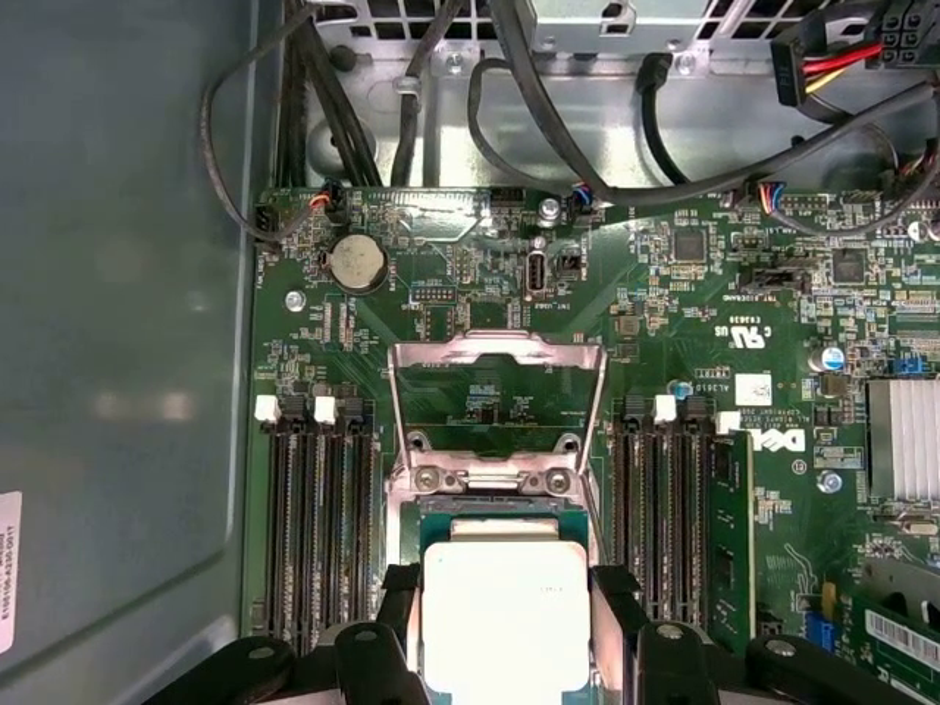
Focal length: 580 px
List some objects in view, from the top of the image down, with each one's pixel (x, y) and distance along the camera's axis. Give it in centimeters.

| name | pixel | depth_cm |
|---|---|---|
| black cable | [511, 37] | 14.8 |
| black cable | [652, 74] | 22.3 |
| black cable | [410, 105] | 23.6 |
| black cable | [347, 131] | 23.3 |
| black cable | [928, 175] | 20.2 |
| silver heat sink | [904, 413] | 19.9 |
| black RAM slot | [359, 439] | 20.9 |
| black RAM slot | [652, 442] | 20.6 |
| black RAM slot | [331, 457] | 21.0 |
| green motherboard | [729, 464] | 18.8 |
| metal CPU socket bracket | [419, 470] | 20.5 |
| black RAM slot | [666, 504] | 20.5 |
| black RAM slot | [304, 586] | 20.7 |

